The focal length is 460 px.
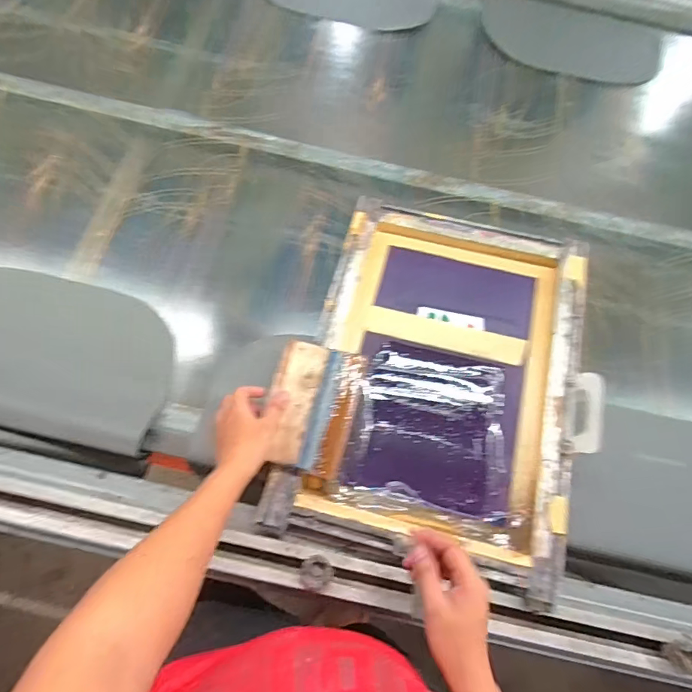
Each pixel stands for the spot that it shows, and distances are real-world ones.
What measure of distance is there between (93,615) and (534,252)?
0.756 m

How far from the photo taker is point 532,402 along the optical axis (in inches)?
26.91

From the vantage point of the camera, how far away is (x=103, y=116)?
0.826 meters

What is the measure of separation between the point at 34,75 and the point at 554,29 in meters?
1.077

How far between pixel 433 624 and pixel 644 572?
0.528 meters

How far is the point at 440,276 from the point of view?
77.9 centimetres

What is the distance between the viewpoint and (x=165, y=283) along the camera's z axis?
742 mm

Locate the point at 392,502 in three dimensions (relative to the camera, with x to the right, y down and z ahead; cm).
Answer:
(6.5, 21.8, 63.5)

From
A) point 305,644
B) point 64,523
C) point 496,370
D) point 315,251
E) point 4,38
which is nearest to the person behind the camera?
point 305,644

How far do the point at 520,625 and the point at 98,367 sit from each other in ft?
2.297

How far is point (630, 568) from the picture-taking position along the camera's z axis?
77.2 centimetres

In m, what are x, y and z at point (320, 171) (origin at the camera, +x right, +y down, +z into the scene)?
(-0.048, -0.325, 0.847)

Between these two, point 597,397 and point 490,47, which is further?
point 490,47

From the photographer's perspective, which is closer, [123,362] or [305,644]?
[305,644]

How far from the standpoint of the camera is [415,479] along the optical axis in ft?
2.147

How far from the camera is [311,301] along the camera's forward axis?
739mm

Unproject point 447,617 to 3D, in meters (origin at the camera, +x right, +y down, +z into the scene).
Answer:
(0.099, 0.265, 0.445)

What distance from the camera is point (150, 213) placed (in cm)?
79.0

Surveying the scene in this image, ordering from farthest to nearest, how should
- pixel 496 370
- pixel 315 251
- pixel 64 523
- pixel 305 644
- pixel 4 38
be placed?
pixel 4 38, pixel 315 251, pixel 496 370, pixel 64 523, pixel 305 644

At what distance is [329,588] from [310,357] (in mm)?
308

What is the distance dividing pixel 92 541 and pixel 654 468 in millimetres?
843

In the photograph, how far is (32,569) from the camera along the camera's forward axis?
4.292 feet
